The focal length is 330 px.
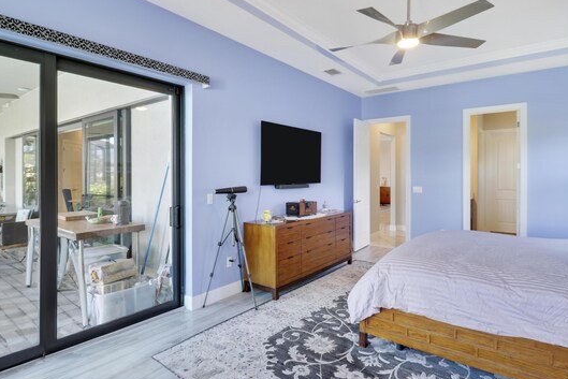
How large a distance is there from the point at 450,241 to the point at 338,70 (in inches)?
110

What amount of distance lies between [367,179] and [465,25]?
2.90 metres

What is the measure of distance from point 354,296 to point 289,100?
2.83 metres

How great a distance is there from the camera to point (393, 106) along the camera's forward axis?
5756 mm

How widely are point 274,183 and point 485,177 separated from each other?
18.4 ft

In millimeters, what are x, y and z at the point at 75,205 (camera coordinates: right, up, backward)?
(-1683, -128, -2694)

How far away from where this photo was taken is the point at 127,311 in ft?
9.83

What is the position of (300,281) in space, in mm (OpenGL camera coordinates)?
(197, -1115, -4009)

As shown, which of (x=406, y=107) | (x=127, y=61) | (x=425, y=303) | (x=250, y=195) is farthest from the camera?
(x=406, y=107)

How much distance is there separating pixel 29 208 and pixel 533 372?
348 centimetres

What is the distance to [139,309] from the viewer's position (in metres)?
3.07

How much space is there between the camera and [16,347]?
236 centimetres

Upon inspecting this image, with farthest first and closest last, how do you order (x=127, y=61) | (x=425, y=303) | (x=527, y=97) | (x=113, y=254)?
(x=527, y=97) > (x=113, y=254) > (x=127, y=61) > (x=425, y=303)

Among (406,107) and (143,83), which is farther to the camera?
(406,107)

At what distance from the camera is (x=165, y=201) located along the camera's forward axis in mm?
3314

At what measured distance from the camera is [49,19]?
2.27 meters

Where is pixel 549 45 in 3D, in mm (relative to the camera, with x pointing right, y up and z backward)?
(3237, 1758, -3946)

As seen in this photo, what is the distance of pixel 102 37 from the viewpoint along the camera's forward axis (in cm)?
253

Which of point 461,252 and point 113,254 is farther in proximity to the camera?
point 113,254

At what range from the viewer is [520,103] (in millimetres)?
4629

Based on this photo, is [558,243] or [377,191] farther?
[377,191]

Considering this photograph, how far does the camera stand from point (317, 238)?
4.13 metres

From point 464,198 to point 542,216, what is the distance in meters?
0.99
